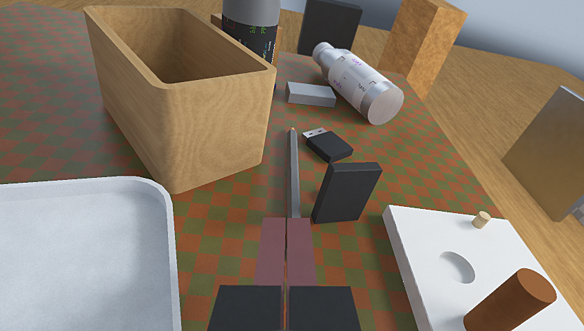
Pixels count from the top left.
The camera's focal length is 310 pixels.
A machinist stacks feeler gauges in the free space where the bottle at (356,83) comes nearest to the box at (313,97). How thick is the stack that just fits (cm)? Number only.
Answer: 0.7
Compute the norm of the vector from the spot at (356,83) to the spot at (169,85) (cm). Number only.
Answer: 22.9
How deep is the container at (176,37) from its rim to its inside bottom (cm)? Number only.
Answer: 7.4
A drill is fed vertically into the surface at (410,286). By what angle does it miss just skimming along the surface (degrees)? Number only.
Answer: 0
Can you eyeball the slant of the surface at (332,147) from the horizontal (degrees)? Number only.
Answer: 0
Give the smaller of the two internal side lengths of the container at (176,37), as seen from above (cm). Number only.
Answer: 7.3
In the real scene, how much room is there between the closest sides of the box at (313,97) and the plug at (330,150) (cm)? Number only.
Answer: 5.4
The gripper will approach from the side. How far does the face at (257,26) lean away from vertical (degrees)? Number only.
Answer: 1
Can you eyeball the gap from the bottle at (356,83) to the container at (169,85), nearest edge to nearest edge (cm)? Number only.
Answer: 13.4
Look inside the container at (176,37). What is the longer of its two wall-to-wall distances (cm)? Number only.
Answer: 13.1
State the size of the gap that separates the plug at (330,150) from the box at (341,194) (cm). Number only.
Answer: 5.6
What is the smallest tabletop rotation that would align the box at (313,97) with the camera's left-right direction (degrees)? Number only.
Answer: 8
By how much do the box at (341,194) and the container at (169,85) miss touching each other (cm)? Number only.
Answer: 6.5
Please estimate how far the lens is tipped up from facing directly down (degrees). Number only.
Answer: 52
